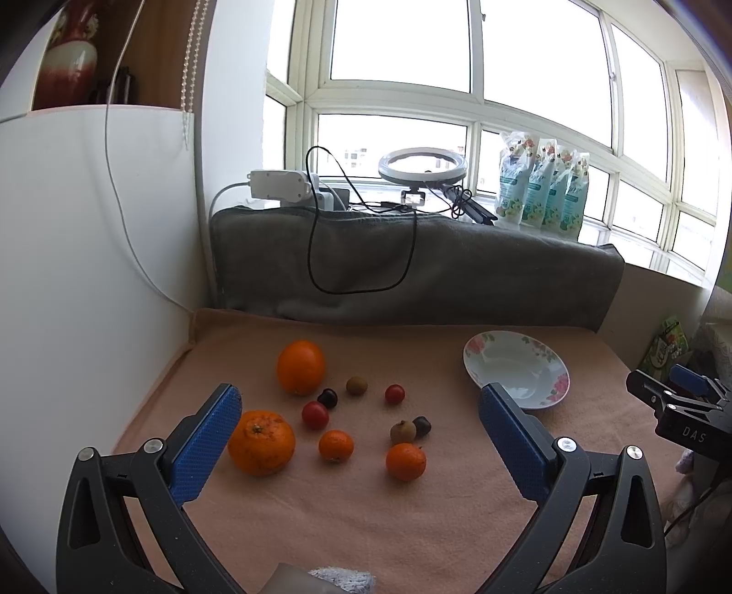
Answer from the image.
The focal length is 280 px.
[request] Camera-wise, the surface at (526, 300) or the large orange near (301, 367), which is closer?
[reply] The large orange near (301, 367) is nearer the lens.
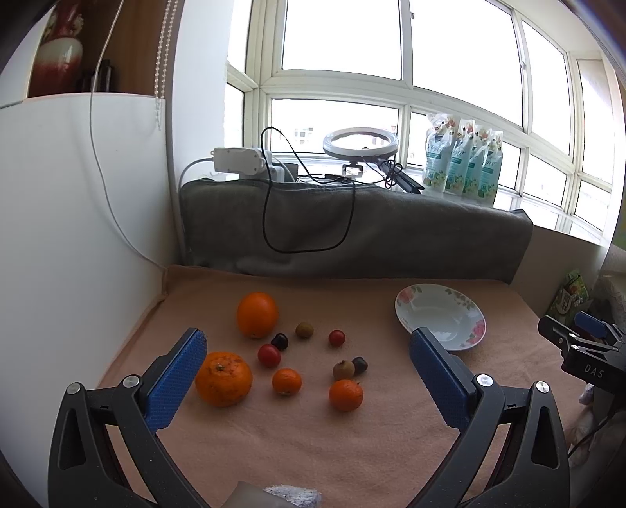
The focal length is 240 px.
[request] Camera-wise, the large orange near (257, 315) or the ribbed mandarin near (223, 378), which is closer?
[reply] The ribbed mandarin is nearer the lens.
